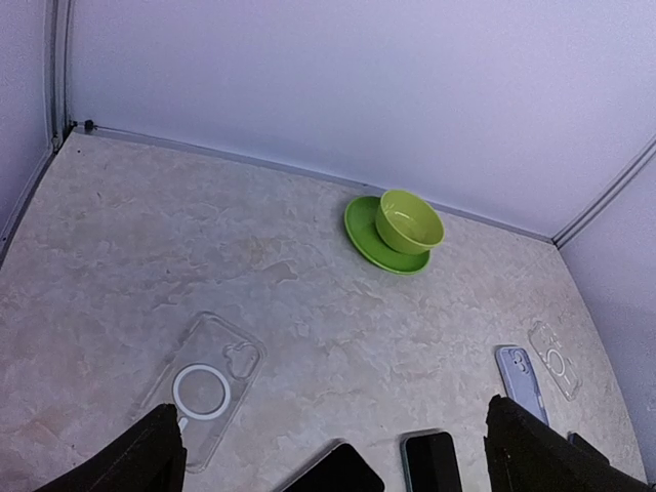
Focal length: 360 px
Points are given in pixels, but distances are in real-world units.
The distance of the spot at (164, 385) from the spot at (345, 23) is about 19 in.
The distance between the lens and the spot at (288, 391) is 14 in.
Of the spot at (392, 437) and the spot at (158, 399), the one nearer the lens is the spot at (158, 399).
